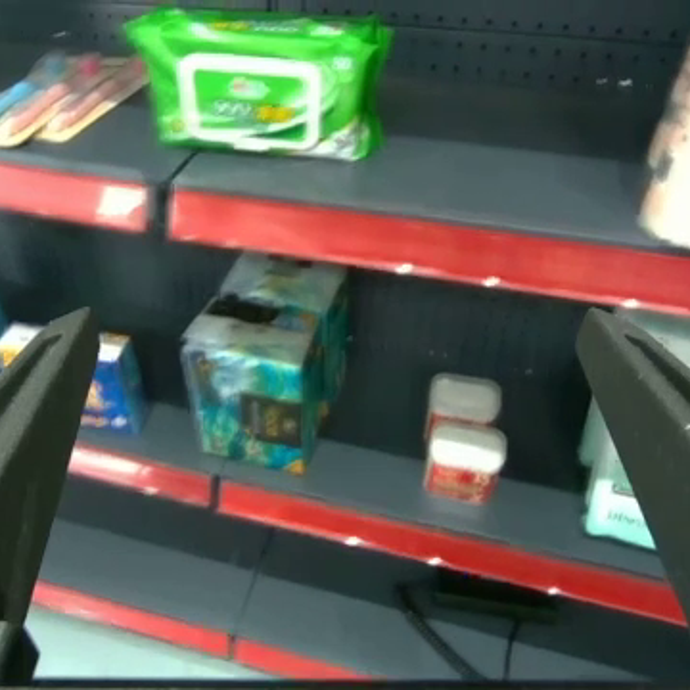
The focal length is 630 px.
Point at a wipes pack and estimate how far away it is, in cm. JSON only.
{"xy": [255, 81], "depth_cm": 49.9}
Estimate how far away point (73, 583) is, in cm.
99.8
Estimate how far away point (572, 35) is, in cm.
62.1
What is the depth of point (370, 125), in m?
0.536
